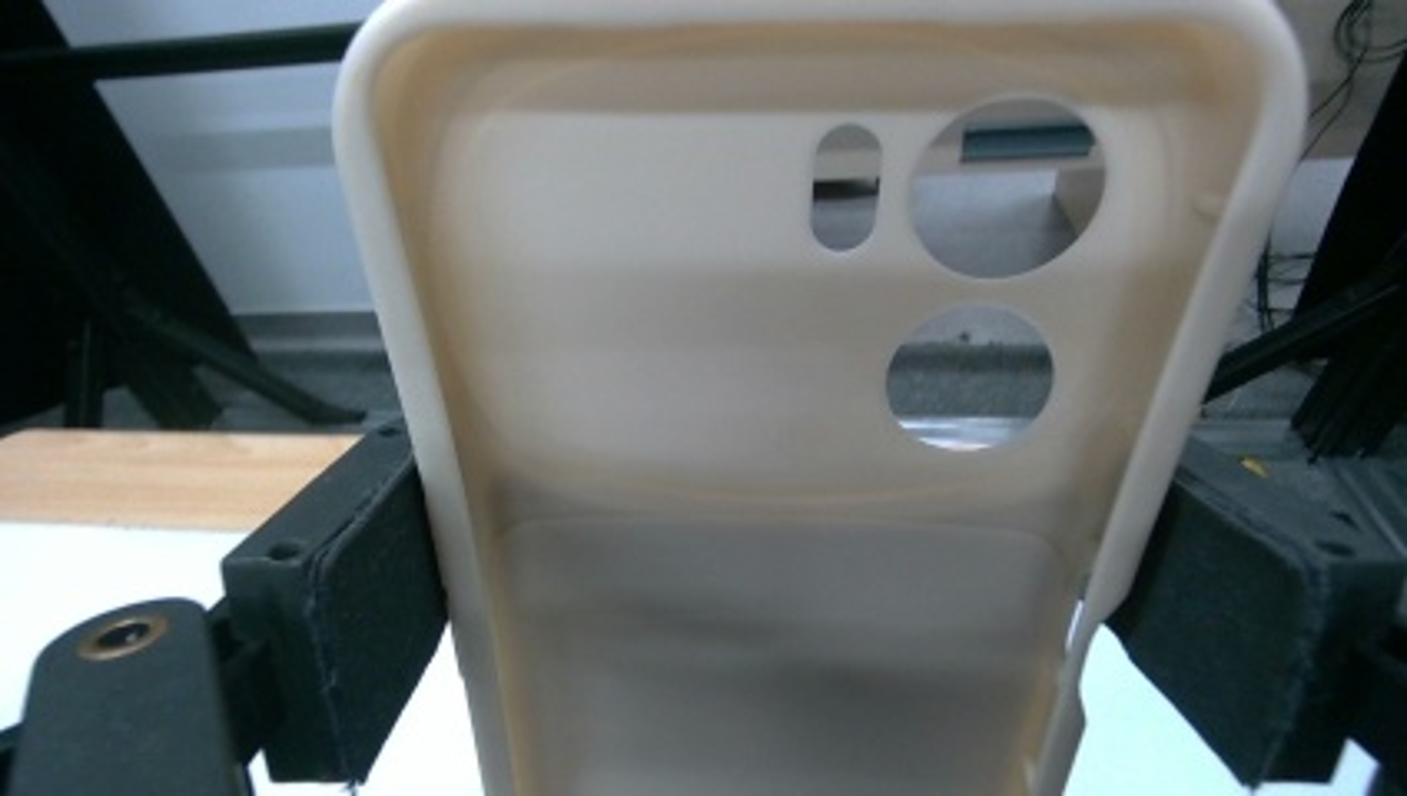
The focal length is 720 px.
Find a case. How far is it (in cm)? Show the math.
Position in the image: (781, 416)
Opposite edges: (403, 398), (1196, 398)
Span in the image = 1196 - 403 = 793 px
True span ≈ 7.3 cm
Depth = focal length * true span / span in the image = 720 * 7.3 / 793 = 6.6 cm
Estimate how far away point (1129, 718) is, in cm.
27.3
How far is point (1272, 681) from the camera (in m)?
0.064
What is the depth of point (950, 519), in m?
0.076
